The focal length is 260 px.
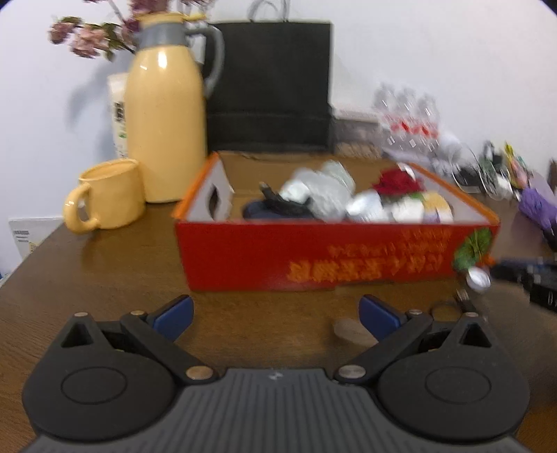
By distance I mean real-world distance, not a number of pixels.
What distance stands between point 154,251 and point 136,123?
20.7cm

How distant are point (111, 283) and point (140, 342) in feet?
0.641

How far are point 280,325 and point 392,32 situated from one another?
702mm

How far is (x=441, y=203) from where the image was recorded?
0.277 meters

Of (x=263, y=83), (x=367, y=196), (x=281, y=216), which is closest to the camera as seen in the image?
(x=281, y=216)

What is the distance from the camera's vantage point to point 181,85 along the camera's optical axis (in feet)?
1.069

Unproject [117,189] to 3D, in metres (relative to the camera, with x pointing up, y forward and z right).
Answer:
(0.058, 0.300, -0.214)

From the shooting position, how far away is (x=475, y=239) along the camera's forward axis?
21.2 centimetres

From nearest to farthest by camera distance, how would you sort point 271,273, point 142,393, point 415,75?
point 142,393 → point 271,273 → point 415,75

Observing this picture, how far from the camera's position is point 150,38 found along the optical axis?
0.282 meters

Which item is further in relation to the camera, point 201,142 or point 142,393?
point 201,142

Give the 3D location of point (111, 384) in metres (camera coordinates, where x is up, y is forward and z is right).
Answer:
(-0.037, 0.046, -0.040)

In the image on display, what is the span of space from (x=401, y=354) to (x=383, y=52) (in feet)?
2.256

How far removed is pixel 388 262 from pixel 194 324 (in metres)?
0.172

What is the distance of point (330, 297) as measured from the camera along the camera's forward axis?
0.219 m

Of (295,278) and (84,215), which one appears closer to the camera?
(295,278)

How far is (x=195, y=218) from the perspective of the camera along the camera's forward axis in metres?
0.221

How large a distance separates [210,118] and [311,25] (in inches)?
11.00

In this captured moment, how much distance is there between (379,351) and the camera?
6.8cm

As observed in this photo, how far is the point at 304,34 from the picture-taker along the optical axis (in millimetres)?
393

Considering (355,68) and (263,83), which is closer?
(263,83)

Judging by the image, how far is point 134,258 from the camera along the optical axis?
0.852ft

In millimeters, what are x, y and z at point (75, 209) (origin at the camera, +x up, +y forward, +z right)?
(29, 252, -250)
